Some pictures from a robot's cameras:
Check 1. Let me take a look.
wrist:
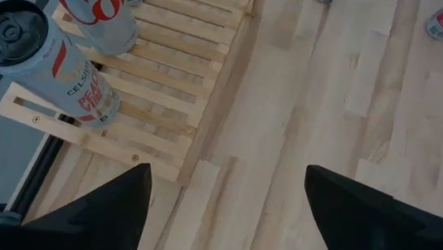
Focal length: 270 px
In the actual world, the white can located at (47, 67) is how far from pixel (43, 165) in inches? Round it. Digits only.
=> 14
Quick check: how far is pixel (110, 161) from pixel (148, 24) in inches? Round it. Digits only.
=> 10
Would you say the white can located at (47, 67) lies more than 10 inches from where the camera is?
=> no
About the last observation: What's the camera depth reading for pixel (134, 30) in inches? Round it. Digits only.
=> 13
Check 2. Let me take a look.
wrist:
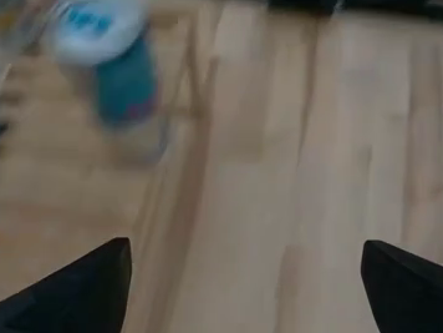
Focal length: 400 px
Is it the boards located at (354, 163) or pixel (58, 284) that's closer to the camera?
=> pixel (58, 284)
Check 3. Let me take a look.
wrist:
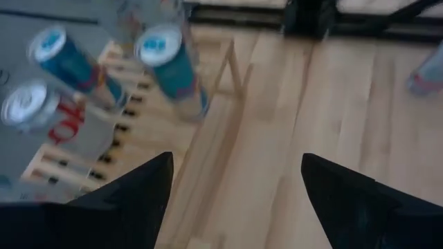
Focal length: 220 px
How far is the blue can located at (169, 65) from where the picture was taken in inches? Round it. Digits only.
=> 9
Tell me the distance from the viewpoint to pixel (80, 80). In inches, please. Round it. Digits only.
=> 11
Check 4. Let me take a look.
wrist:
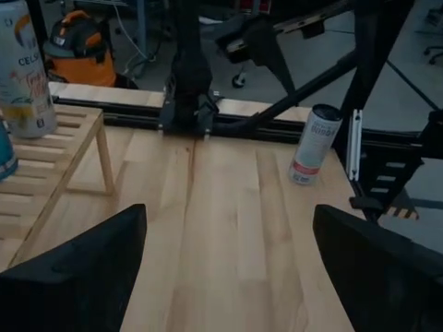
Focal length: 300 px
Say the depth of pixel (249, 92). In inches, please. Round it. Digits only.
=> 111
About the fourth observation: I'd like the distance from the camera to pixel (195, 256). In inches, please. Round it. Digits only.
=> 18
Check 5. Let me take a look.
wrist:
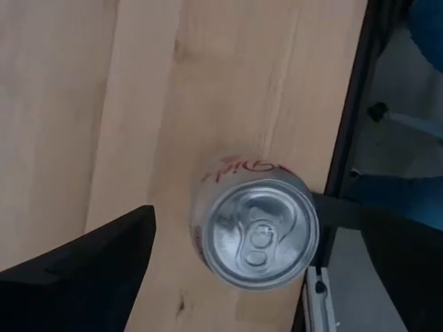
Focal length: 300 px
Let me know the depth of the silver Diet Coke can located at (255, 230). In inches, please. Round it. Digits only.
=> 6
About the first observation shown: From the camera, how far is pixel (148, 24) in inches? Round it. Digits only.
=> 14
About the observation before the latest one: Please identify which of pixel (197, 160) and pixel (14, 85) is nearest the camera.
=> pixel (14, 85)
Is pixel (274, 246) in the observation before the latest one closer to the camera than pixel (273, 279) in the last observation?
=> no
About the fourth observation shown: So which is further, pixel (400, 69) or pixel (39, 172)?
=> pixel (400, 69)
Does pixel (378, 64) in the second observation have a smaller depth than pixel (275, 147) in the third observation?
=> no
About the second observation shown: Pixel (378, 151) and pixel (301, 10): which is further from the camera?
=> pixel (301, 10)
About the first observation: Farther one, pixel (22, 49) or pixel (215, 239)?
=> pixel (215, 239)
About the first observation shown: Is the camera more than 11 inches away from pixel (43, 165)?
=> yes
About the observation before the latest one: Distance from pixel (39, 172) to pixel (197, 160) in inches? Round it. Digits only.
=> 14
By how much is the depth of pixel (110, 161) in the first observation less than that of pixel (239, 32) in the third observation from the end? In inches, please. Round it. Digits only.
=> 6
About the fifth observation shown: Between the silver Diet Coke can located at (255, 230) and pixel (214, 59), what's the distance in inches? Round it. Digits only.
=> 6
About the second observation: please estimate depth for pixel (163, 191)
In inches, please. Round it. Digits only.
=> 20
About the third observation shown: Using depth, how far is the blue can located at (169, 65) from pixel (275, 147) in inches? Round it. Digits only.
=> 12
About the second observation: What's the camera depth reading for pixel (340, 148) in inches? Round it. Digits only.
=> 21
